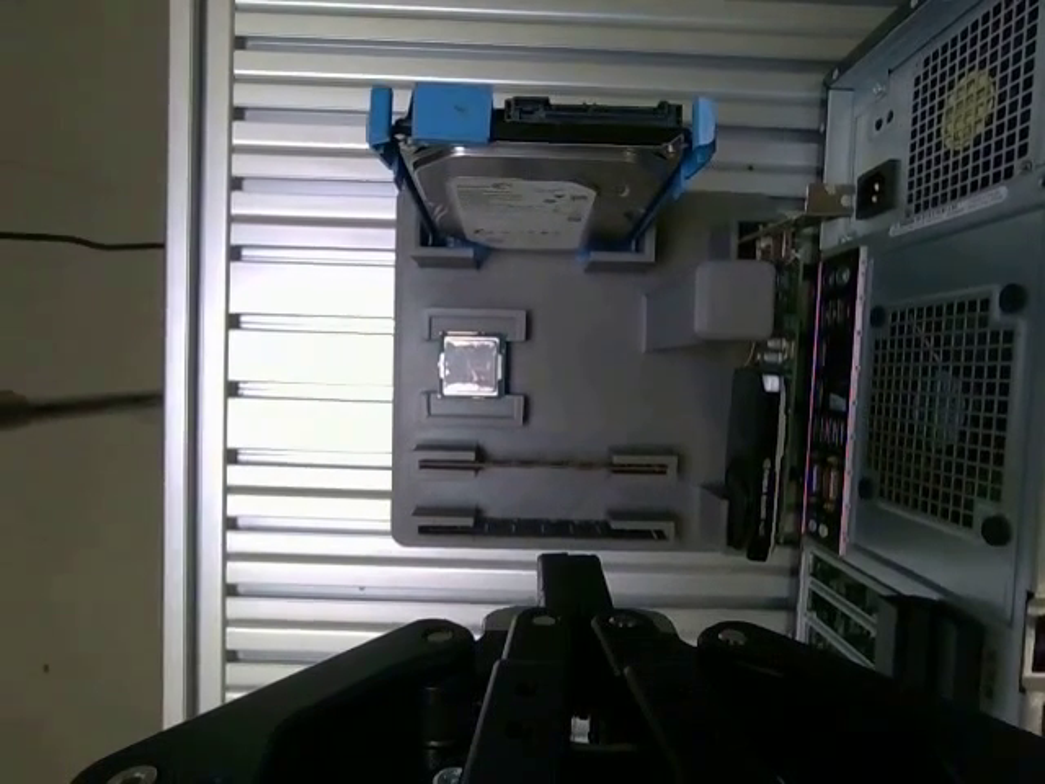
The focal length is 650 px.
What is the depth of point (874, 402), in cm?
30.4
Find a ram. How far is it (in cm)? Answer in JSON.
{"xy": [544, 461], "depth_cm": 36.8}
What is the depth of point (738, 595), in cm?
38.2
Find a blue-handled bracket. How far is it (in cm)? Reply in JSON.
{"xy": [453, 113], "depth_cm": 21.2}
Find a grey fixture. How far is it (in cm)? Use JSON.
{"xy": [573, 335], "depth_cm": 36.6}
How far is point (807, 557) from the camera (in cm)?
36.2
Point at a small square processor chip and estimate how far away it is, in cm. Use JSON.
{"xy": [471, 365], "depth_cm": 35.5}
